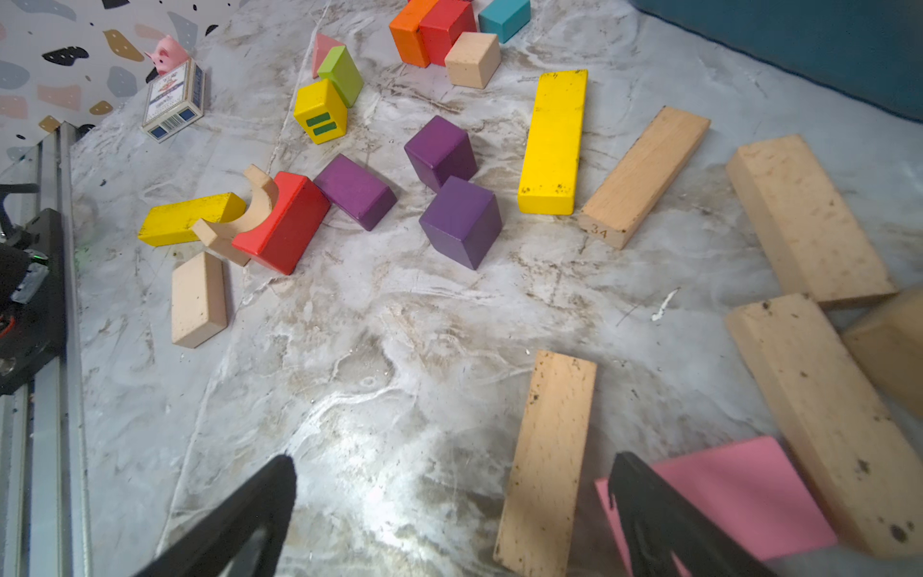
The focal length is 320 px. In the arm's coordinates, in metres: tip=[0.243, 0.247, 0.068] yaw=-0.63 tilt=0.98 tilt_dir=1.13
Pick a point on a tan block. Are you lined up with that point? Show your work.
Tan block: pixel (549, 450)
Going straight down, the gripper lands at: (489, 471)
Error right in the picture ≈ 0.026 m
Error up in the picture ≈ 0.007 m
Picture right, in the arm's axes = (cos(yaw), sin(yaw)) = (cos(-0.63), sin(-0.63)) = (0.808, -0.589)
Picture up, in the arm's axes = (-sin(yaw), cos(yaw)) = (0.589, 0.808)
Move = error right × picture right + error up × picture up = 0.026 × (0.808, -0.589) + 0.007 × (0.589, 0.808) = (0.025, -0.010) m
Goal = tip + move = (0.243, 0.247) + (0.025, -0.010) = (0.268, 0.237) m
Length of the move = √(0.025² + (-0.010)²) = 0.027 m
Lined up (within 0.02 m)? 0.027 ≥ 0.02, so no
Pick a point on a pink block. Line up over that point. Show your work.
Pink block: pixel (729, 494)
Going straight down, the gripper lands at: (489, 471)
Error right in the picture ≈ 0.082 m
Error up in the picture ≈ -0.005 m
Picture right, in the arm's axes = (cos(yaw), sin(yaw)) = (cos(-0.63), sin(-0.63)) = (0.808, -0.589)
Picture up, in the arm's axes = (-sin(yaw), cos(yaw)) = (0.589, 0.808)
Move = error right × picture right + error up × picture up = 0.082 × (0.808, -0.589) + (-0.005) × (0.589, 0.808) = (0.063, -0.052) m
Goal = tip + move = (0.243, 0.247) + (0.063, -0.052) = (0.306, 0.195) m
Length of the move = √(0.063² + (-0.052)²) = 0.082 m
Already lined up (within 0.02 m)? 0.082 ≥ 0.02, so no
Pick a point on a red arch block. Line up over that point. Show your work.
Red arch block: pixel (284, 224)
Going straight down, the gripper lands at: (489, 471)
Error right in the picture ≈ -0.121 m
Error up in the picture ≈ 0.129 m
Picture right, in the arm's axes = (cos(yaw), sin(yaw)) = (cos(-0.63), sin(-0.63)) = (0.808, -0.589)
Picture up, in the arm's axes = (-sin(yaw), cos(yaw)) = (0.589, 0.808)
Move = error right × picture right + error up × picture up = -0.121 × (0.808, -0.589) + 0.129 × (0.589, 0.808) = (-0.022, 0.176) m
Goal = tip + move = (0.243, 0.247) + (-0.022, 0.176) = (0.221, 0.423) m
Length of the move = √((-0.022)² + 0.176²) = 0.177 m
Already lined up (within 0.02 m)? 0.177 ≥ 0.02, so no
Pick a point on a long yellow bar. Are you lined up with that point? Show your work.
Long yellow bar: pixel (551, 145)
Going straight down, the gripper lands at: (489, 471)
Error right in the picture ≈ 0.046 m
Error up in the picture ≈ 0.151 m
Picture right, in the arm's axes = (cos(yaw), sin(yaw)) = (cos(-0.63), sin(-0.63)) = (0.808, -0.589)
Picture up, in the arm's axes = (-sin(yaw), cos(yaw)) = (0.589, 0.808)
Move = error right × picture right + error up × picture up = 0.046 × (0.808, -0.589) + 0.151 × (0.589, 0.808) = (0.126, 0.095) m
Goal = tip + move = (0.243, 0.247) + (0.126, 0.095) = (0.369, 0.342) m
Length of the move = √(0.126² + 0.095²) = 0.158 m
Lined up (within 0.02 m)? 0.158 ≥ 0.02, so no
